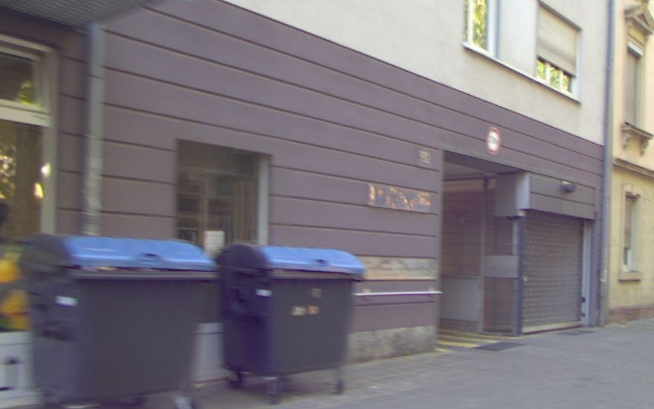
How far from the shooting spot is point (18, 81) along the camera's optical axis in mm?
6850

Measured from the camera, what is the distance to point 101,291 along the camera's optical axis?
5186 mm

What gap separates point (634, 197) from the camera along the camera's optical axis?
17.1 m

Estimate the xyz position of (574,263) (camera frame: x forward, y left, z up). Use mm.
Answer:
(14940, -5402, -1235)

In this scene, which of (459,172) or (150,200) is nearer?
(150,200)

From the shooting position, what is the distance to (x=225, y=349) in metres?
7.10

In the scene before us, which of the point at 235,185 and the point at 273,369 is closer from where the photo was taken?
the point at 273,369

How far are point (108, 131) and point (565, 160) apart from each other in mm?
9766

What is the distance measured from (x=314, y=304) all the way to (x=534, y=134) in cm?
734

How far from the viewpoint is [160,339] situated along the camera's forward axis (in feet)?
18.2

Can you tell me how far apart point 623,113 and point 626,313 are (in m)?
4.46

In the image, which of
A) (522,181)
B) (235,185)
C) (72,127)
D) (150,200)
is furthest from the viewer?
(522,181)

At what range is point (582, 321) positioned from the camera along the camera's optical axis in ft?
48.4

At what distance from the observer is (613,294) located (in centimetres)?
1548

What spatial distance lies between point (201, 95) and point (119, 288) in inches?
103

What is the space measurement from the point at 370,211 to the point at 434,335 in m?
3.77

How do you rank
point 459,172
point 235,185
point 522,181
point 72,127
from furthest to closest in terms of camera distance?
1. point 459,172
2. point 522,181
3. point 235,185
4. point 72,127

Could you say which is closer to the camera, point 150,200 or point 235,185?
point 150,200

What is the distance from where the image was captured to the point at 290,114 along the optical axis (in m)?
8.17

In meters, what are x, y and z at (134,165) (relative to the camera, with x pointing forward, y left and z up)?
(6.68, 1.77, 0.34)

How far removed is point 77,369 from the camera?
5057 mm

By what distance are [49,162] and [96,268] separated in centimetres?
163

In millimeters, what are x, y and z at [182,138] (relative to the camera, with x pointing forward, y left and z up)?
(7247, 1441, 632)
